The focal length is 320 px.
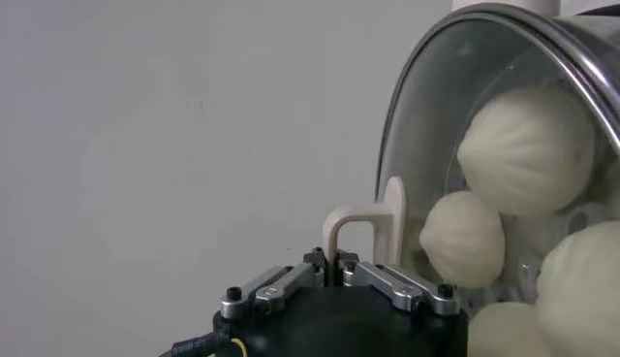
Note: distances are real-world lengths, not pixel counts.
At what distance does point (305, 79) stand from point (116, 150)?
12.51 inches

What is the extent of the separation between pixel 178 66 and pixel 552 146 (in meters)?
0.48

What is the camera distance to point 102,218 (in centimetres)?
51.1

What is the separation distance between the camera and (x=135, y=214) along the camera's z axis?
0.51 meters

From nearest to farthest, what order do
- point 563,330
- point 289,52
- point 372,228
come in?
point 563,330 → point 289,52 → point 372,228

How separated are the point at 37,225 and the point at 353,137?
1.724 ft

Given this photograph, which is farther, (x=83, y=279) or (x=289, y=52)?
(x=83, y=279)

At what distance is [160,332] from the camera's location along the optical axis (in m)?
0.53

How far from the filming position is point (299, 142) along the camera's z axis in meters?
0.50

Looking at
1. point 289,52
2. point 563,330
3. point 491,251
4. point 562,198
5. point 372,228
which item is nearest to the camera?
point 563,330

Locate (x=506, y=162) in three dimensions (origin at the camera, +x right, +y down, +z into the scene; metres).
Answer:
(0.117, -0.013, 0.190)

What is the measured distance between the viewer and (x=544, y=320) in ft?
0.44

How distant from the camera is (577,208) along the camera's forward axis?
7.11 inches

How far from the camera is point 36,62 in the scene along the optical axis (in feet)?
1.60

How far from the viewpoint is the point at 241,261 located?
1.701ft

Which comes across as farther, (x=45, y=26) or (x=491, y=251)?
(x=45, y=26)

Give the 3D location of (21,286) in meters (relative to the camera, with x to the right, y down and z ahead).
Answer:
(-0.471, 0.168, 0.518)

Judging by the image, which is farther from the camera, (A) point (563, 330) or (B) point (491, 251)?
(B) point (491, 251)

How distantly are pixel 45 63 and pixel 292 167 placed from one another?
1.354 ft

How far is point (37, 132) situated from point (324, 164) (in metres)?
0.45

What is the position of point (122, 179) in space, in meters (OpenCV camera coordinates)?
(-0.299, -0.006, 0.506)

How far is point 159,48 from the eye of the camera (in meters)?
0.49

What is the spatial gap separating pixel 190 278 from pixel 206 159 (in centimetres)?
19.7
